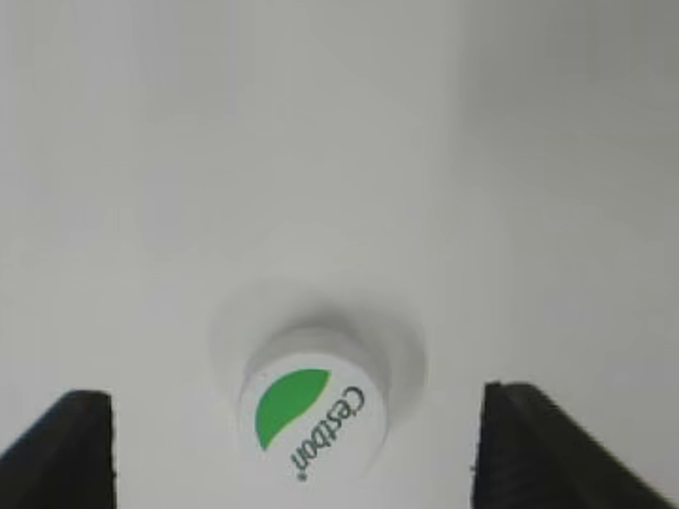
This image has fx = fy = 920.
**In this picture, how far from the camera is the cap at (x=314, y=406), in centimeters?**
Roughly 20.1 cm from the viewpoint.

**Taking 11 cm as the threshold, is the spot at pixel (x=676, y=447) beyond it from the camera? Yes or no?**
Yes.

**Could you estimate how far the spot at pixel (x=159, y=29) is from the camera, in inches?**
Around 8.3 in.

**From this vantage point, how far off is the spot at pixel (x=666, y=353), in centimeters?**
Its depth is about 21.7 cm.

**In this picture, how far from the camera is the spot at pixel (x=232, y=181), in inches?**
I'd say 8.5 in.

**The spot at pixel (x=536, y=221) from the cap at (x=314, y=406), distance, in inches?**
Around 2.6 in.

